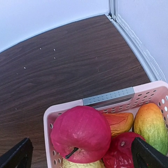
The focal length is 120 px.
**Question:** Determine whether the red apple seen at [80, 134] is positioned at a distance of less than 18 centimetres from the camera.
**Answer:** Yes

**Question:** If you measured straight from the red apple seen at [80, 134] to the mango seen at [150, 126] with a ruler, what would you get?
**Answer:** Straight line: 10.9 centimetres.

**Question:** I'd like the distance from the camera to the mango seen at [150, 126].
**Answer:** Roughly 15.1 centimetres.

